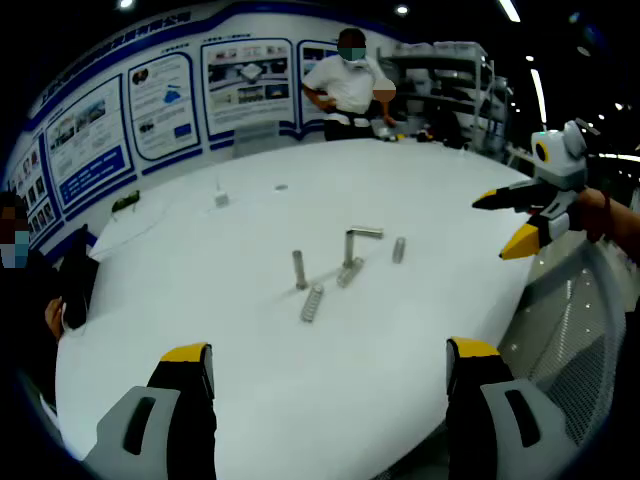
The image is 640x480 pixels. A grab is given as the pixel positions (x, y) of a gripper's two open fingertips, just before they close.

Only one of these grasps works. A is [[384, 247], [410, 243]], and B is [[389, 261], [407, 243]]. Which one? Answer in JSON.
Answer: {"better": "A", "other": "slips"}

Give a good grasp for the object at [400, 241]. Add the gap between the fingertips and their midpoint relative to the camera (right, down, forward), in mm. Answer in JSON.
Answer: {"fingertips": [[387, 248], [409, 253]], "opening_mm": 39, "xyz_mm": [120, 10, 334]}

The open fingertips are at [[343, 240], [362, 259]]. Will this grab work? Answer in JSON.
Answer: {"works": true}

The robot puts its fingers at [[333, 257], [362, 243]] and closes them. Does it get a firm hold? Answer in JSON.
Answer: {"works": true}

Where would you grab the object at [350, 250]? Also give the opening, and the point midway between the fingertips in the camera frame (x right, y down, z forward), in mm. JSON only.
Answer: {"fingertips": [[336, 249], [361, 251]], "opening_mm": 36, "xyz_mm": [33, 8, 300]}

